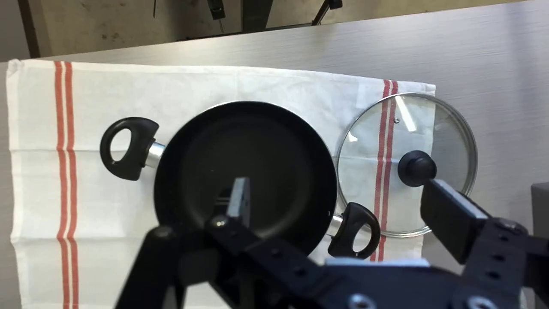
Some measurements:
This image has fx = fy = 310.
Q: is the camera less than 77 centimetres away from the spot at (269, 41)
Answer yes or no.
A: yes
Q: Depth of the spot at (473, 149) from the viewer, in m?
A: Roughly 0.547 metres from the viewpoint.
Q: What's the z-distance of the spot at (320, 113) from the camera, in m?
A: Roughly 0.525 metres.
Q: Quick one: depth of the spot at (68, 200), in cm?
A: I'd estimate 50.7 centimetres.
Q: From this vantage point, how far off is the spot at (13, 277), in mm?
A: About 514 millimetres.
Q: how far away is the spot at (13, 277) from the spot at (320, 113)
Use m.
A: Looks like 0.570 metres.
